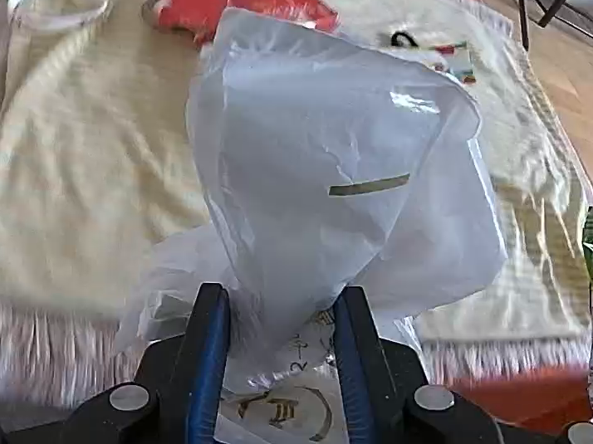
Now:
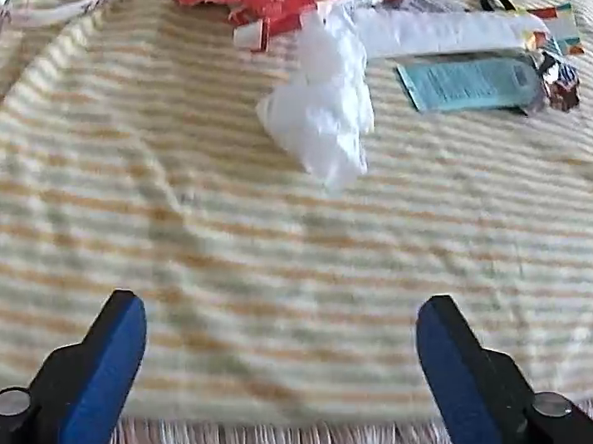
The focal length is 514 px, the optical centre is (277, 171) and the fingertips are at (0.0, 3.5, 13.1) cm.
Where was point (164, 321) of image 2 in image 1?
[148, 253]
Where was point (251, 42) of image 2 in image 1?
[212, 58]
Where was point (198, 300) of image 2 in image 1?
[176, 239]
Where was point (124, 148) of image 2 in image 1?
[117, 125]
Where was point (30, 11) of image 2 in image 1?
[36, 21]
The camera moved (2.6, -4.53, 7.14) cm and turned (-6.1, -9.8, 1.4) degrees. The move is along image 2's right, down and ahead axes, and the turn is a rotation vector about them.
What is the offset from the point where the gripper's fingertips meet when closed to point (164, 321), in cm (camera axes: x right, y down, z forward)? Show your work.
In image 1: (148, 253)
Lens distortion: small
Without the rotation = (148, 253) rotated by (6.1, 9.8, -1.4) degrees = (241, 198)
Shift in y = 198 − 321 = -123 px
Pixels from centre = 198 − 171 = 27 px
Depth = (focal length × move down − pixels from centre × move ahead) / shift = (514 × (-4.53) − 27 × 7.14) / (-123) = (-2328.42 − 192.78) / (-123) = -2521.2 / (-123) = 20.5 cm
Right of the camera ≈ -4.7 cm
Down from the camera ≈ 6.3 cm
From the fingertips = (right, down, depth) − fingertips = (-4.7, 6.3, 20.5) − (0.0, 3.5, 13.1) = (-4.7, 2.8, 7.4) cm
Would the fingertips close on that exact spot? no
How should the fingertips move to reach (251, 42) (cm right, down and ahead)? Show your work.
In image 1: (212, 58)
Lens distortion: small
Without the rotation = (212, 58) rotated by (6.1, 9.8, -1.4) degrees = (296, 1)
Shift in x = 296 − 251 = 45 px
Pixels from centre = 296 − 277 = 19 px
Depth = (focal length × move right − pixels from centre × move ahead) / shift = (514 × 2.6 − 19 × 7.14) / 45 = (1336.4 − 135.66) / 45 = 1200.74 / 45 = 26.7 cm
Right of the camera = (x − centre x) × depth / focal length = (251 − 277) × 26.7 / 514 = -1.4 cm
Down from the camera = (y − centre y) × depth / focal length = (42 − 171) × 26.7 / 514 = -6.7 cm
From the fingertips = (right, down, depth) − fingertips = (-1.4, -6.7, 26.7) − (0.0, 3.5, 13.1) = (-1.4, -10.2, 13.6) cm
Would the fingertips close on that exact spot? no
